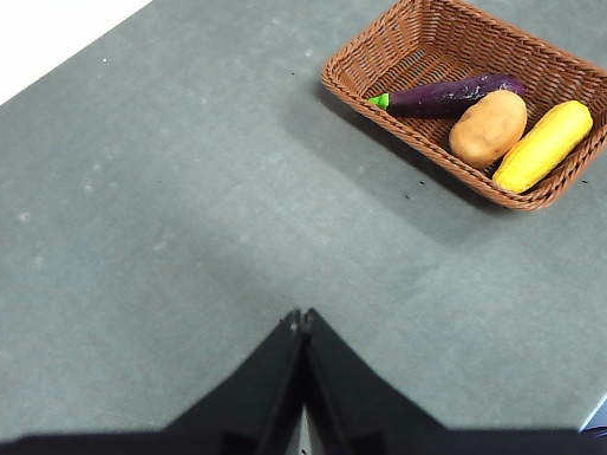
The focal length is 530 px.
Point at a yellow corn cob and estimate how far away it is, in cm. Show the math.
Pixel: (543, 147)
Edge pixels: (529, 133), (559, 163)
Size in the image = √((559 − 529)² + (163 − 133)²) = 42 px
Physical size ≈ 4.2 cm
Depth = focal length × physical size / size in the image = 530 × 4.2 / 42 = 53.0 cm
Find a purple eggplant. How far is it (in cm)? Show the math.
Pixel: (455, 93)
Edge pixels: (444, 82), (450, 115)
Size in the image = √((450 − 444)² + (115 − 82)²) = 34 px
Physical size ≈ 3.8 cm
Depth = focal length × physical size / size in the image = 530 × 3.8 / 34 = 59.2 cm
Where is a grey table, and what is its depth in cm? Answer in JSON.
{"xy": [152, 231], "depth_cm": 61.4}
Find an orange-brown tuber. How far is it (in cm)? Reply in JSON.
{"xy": [488, 127], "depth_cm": 54.4}
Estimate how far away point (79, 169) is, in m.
0.68
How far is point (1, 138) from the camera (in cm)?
73.0
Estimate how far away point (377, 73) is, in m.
0.67
